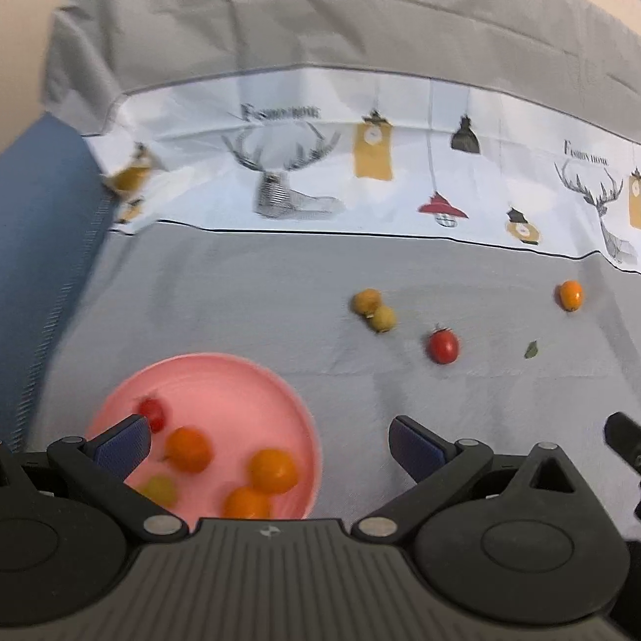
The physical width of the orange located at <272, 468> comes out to 3.8 centimetres.
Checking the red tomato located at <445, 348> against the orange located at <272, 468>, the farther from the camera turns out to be the red tomato.
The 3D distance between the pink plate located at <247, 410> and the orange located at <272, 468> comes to 6.7 centimetres.
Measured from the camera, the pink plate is 31.9 centimetres away.
